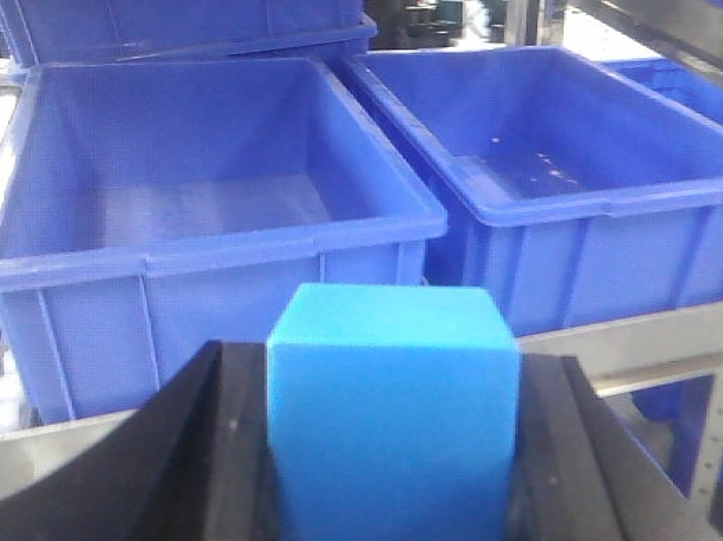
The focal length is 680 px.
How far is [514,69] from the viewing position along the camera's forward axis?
97.9 centimetres

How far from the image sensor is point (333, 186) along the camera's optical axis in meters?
0.799

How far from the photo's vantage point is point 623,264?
2.130 ft

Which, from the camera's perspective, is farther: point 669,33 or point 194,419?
point 669,33

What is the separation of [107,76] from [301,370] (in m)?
0.823

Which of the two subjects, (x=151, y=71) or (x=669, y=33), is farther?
(x=669, y=33)

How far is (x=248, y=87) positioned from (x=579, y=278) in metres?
0.487

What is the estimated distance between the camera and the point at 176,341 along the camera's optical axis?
1.752ft

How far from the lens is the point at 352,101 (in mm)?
721

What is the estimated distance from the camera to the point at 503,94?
0.996 meters

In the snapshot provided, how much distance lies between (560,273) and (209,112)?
49.6cm

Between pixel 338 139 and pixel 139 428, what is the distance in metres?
0.684

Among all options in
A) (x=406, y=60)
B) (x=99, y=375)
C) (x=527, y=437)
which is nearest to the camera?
(x=527, y=437)

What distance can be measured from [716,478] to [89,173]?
909mm

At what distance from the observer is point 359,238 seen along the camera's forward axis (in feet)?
1.680

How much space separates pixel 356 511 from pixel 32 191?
60.2cm

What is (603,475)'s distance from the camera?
0.279 feet

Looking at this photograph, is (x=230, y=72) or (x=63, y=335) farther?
(x=230, y=72)

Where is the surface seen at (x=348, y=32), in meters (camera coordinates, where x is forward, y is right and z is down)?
(0.882, -0.017, -0.310)

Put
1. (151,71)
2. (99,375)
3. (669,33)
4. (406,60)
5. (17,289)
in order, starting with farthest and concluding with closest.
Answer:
(669,33), (406,60), (151,71), (99,375), (17,289)

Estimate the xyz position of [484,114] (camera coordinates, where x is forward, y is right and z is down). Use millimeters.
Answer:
(1004, 181, -232)

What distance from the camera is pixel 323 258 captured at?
0.521 metres

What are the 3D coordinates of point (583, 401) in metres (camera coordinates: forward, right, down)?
(0.101, 0.033, 0.019)
